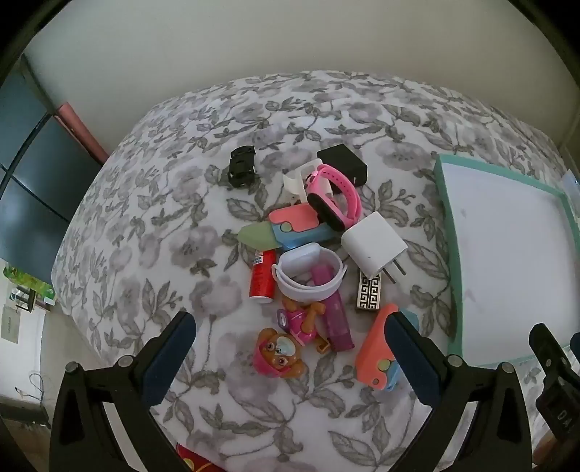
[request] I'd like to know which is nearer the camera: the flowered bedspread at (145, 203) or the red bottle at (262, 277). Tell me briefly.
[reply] Looks like the red bottle.
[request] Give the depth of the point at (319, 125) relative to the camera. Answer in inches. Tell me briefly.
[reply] About 11.8 in.
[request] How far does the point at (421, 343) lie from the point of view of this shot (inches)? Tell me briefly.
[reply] Roughly 2.7 in.
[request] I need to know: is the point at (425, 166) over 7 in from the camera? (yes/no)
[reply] Yes
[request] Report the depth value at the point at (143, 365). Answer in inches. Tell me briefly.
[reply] Roughly 2.4 in.
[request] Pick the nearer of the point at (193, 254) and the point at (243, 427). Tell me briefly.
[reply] The point at (243, 427), by the look of it.
